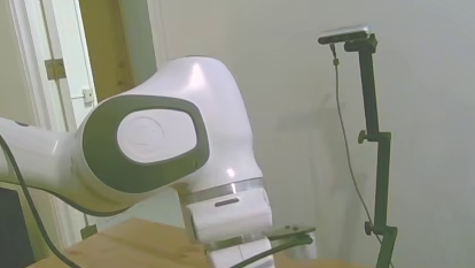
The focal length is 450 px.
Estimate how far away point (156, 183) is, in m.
0.383
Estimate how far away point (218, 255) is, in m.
0.360
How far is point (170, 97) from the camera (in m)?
0.403
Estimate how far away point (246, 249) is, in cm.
36.0
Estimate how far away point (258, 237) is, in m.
0.367
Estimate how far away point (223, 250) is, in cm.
36.3
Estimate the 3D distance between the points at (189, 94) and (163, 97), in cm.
3.1
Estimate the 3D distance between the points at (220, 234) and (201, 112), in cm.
11.8
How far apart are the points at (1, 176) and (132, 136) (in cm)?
15.9
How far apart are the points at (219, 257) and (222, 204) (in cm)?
5.4
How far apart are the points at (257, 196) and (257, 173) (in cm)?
3.3
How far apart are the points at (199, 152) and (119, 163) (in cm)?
7.0
